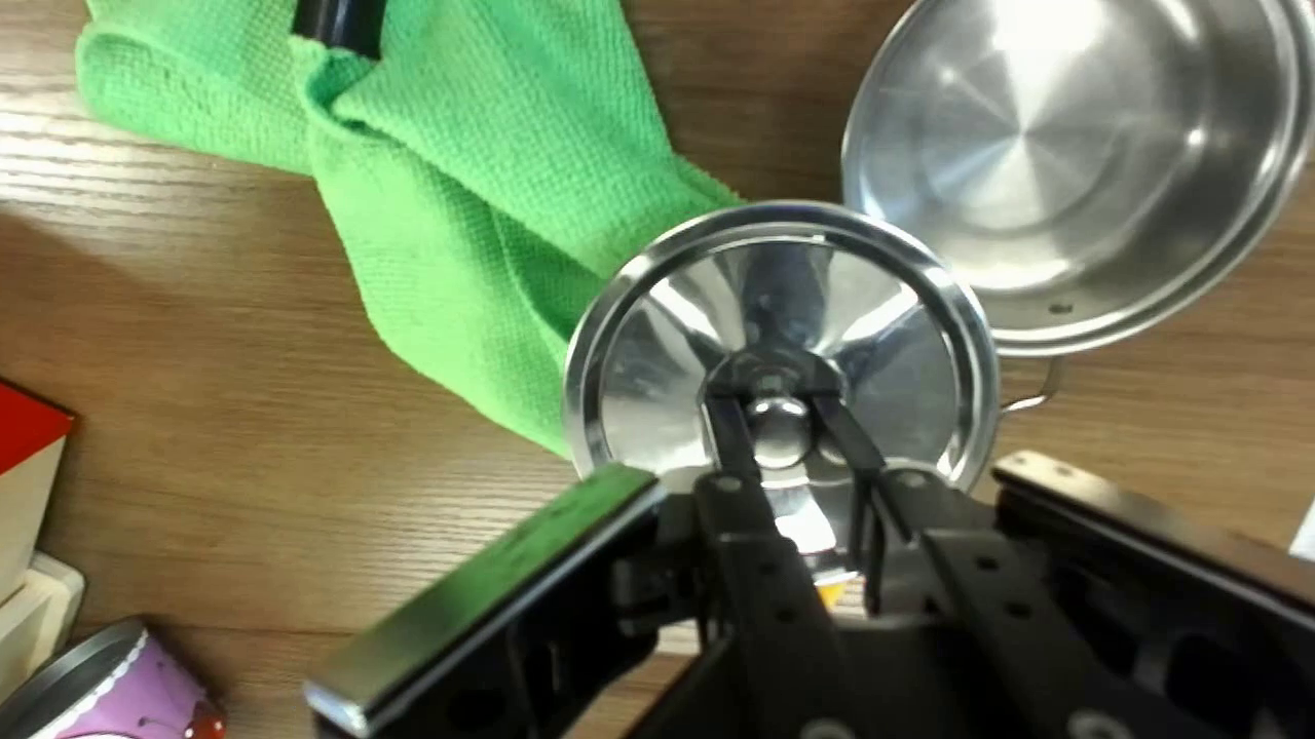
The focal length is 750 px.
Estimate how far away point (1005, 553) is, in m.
0.10
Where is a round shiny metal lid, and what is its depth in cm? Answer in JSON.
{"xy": [792, 270], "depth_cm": 17.1}
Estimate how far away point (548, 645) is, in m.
0.10
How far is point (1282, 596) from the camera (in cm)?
9.2
